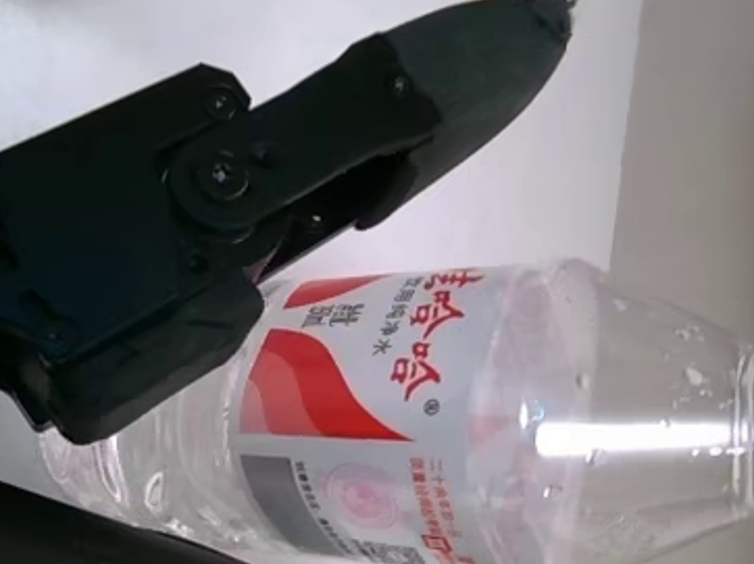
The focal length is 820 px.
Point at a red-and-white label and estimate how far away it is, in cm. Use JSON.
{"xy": [353, 400], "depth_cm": 13.3}
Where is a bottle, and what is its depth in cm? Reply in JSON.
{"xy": [534, 425], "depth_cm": 12.3}
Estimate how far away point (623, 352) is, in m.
0.125
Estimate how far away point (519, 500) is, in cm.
12.5
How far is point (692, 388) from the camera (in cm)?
12.0
